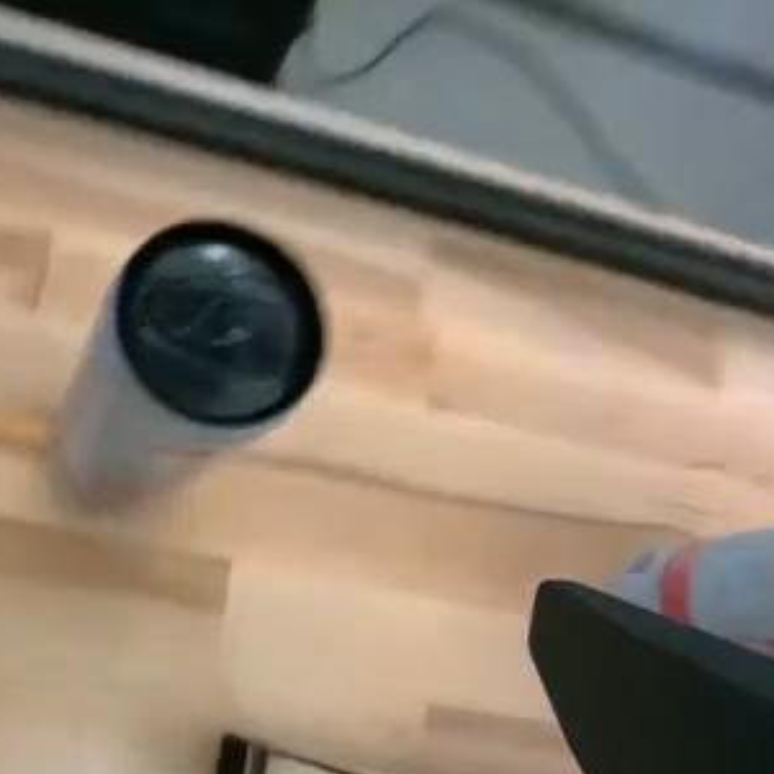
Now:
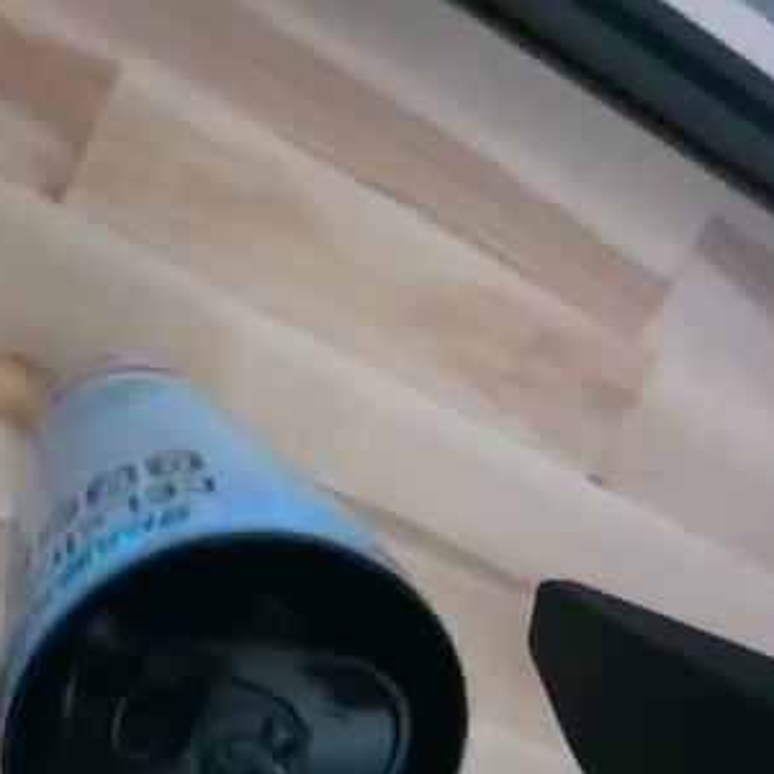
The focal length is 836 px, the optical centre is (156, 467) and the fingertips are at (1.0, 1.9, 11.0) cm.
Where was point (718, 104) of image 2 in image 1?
[398, 173]
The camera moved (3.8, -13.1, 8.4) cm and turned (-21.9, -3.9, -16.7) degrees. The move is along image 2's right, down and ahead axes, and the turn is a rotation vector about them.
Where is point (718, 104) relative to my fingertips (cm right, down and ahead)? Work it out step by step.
Same point in image 1: (398, 173)
Lens distortion: small
Without the rotation = (398, 173) rotated by (21.9, 3.9, 16.7) degrees = (675, -151)
Parallax in y = -151 − 104 = -255 px
Pixels from centre = -151 − 467 = -618 px
Depth = (focal length × move down − pixels from centre × move ahead) ÷ parallax = (836 × (-13.1) − (-618) × 8.4) ÷ (-255) = (-10951.6 − (-5191.2)) ÷ (-255) = -5760.4 ÷ (-255) = 22.6 cm
Right of the camera ≈ 15.5 cm
Down from the camera ≈ -10.0 cm
From the fingertips = (right, down, depth) − fingertips = (15.5, -10.0, 22.6) − (1.0, 1.9, 11.0) = (14.5, -11.9, 11.6) cm
Between the fingers? no
